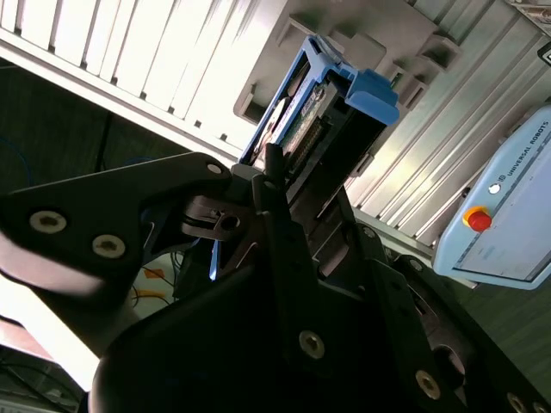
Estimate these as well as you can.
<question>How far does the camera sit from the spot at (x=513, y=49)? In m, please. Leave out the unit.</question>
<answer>0.421</answer>
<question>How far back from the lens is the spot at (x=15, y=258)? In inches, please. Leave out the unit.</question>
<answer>2.5</answer>
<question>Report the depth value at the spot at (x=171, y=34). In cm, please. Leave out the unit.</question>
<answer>41.5</answer>
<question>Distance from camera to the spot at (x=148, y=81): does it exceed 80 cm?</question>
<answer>no</answer>
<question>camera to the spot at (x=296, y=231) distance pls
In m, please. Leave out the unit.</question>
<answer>0.099</answer>
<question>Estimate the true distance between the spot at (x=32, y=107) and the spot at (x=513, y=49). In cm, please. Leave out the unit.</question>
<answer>149.6</answer>
